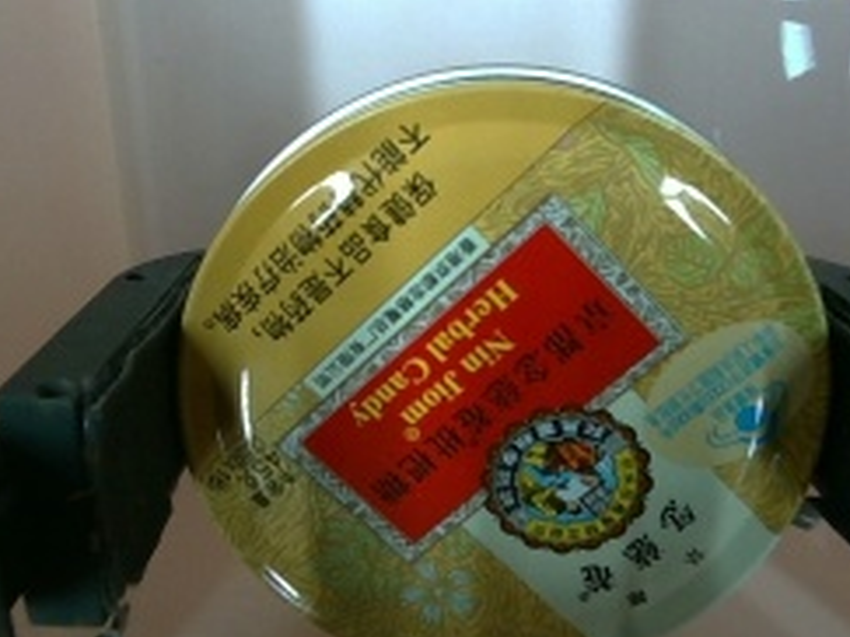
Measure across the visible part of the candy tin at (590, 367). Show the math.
Real size ≈ 6.1 cm
Endpoints: (183, 367), (823, 367)
Apparent size = 823 − 183 = 640 px
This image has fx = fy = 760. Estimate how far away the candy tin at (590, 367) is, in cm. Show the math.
Distance = focal length × real size / apparent size = 760 × 6.1 / 640 = 7.2 cm
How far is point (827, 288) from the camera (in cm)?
7.7
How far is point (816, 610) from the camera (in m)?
0.165
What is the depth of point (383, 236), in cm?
6.9
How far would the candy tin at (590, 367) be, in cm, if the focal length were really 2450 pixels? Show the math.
Distance = focal length × real size / apparent size = 2450 × 6.1 / 640 = 23.4 cm
